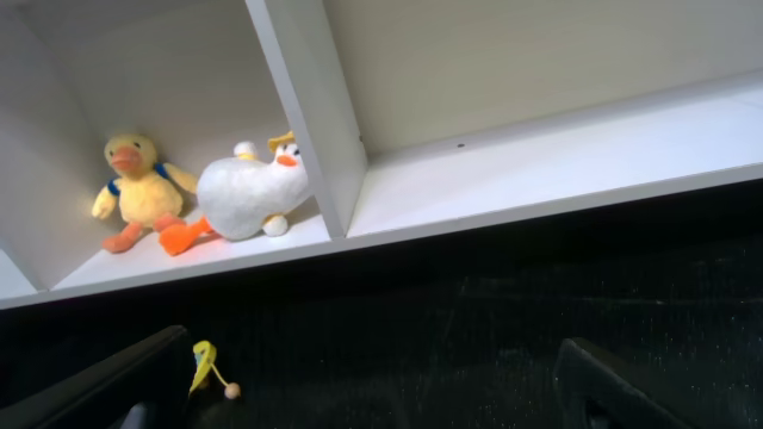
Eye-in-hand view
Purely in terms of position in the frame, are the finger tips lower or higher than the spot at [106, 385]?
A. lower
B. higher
B
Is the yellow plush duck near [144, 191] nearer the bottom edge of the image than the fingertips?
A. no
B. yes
A
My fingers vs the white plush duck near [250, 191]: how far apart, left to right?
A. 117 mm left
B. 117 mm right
A
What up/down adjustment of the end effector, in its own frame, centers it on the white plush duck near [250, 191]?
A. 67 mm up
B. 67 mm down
B
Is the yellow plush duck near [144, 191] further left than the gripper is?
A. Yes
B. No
A
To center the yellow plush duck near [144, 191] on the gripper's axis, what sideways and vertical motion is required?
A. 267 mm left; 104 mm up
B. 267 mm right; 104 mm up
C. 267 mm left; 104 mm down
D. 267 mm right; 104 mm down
C
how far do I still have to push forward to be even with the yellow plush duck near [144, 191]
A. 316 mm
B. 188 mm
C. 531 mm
A
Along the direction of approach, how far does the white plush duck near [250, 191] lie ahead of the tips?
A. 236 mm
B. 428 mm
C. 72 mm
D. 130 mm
A
